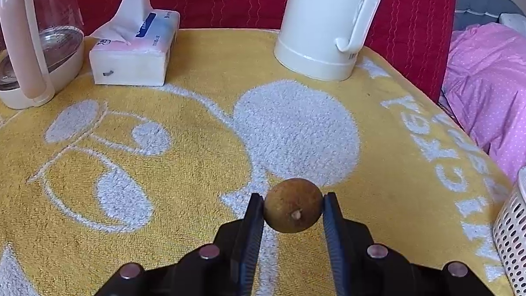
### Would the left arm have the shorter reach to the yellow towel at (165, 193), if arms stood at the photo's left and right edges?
Yes

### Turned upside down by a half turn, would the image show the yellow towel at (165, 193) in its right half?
Yes

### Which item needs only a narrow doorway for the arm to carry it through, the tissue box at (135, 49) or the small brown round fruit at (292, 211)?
The small brown round fruit

